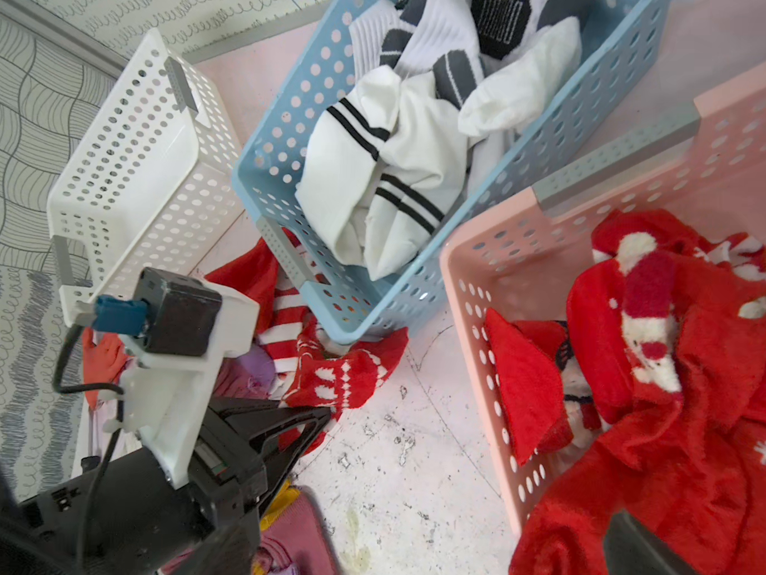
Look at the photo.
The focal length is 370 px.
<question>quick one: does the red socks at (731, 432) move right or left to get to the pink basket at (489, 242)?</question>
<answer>left</answer>
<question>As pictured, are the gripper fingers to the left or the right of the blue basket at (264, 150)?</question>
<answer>right</answer>
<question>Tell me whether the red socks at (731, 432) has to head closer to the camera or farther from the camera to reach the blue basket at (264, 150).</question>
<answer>farther</answer>
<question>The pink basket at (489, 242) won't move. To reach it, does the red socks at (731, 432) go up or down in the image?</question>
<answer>up</answer>
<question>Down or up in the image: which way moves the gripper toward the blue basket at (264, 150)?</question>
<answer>up</answer>
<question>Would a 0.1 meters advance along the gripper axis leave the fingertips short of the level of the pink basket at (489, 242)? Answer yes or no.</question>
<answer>yes</answer>
